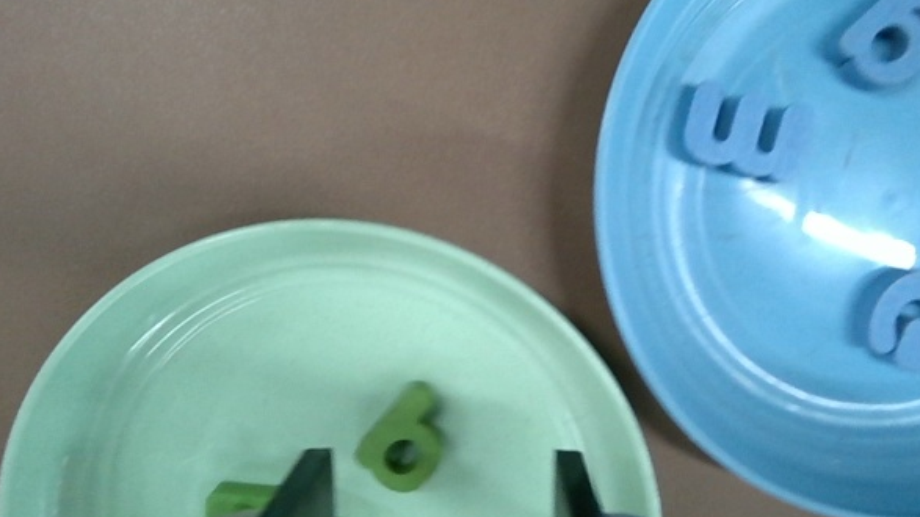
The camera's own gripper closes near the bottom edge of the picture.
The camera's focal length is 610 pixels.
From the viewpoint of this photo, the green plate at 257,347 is 8 inches away.
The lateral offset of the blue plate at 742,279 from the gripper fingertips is 4 inches right.
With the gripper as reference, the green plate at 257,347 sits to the left.
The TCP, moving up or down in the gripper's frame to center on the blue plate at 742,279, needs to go 2 inches up.
